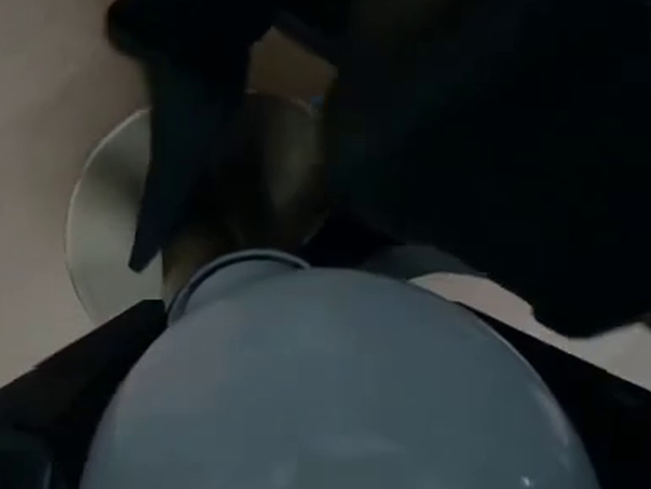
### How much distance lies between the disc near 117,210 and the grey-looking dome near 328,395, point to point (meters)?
0.140 m

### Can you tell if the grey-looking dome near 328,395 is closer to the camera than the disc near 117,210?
yep

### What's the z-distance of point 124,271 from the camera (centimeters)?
18.4 cm

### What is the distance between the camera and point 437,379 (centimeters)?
6.4 cm

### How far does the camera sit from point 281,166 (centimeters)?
15.4 cm

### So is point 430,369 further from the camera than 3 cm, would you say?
yep

